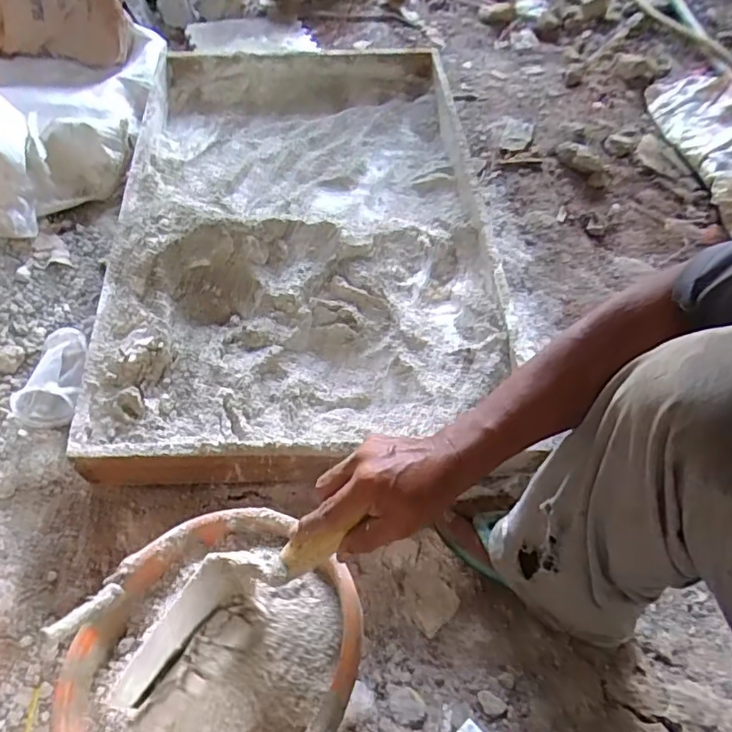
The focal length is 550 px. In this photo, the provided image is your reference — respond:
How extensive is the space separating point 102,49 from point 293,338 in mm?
954

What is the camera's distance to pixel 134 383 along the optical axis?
72.1 cm

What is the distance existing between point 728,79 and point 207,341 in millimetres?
1350

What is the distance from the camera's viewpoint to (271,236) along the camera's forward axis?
0.912 meters

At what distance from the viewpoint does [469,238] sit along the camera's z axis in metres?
0.967

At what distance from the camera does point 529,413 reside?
46.3cm

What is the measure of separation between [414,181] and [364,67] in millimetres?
372

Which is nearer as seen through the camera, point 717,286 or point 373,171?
point 717,286

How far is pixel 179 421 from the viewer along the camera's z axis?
71.6 centimetres

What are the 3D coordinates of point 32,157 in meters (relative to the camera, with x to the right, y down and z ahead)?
(-0.622, -0.388, 0.974)

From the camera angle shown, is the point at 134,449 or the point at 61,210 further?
the point at 61,210

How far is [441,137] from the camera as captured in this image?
45.92 inches

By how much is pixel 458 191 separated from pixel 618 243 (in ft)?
1.114

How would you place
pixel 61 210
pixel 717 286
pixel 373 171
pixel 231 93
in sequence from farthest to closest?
pixel 231 93 → pixel 373 171 → pixel 61 210 → pixel 717 286

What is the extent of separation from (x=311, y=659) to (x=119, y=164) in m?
0.977

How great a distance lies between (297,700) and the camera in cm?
47.4

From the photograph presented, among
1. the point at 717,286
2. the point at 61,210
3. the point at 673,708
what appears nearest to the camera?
the point at 717,286

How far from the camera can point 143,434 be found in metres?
0.690

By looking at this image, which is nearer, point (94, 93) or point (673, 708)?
point (673, 708)

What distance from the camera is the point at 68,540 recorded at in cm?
69.5

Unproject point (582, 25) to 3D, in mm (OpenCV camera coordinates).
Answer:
(576, -919, 1553)

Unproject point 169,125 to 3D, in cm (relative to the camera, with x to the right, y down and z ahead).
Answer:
(-43.5, -52.7, 117.7)

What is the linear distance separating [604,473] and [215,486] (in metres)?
0.516
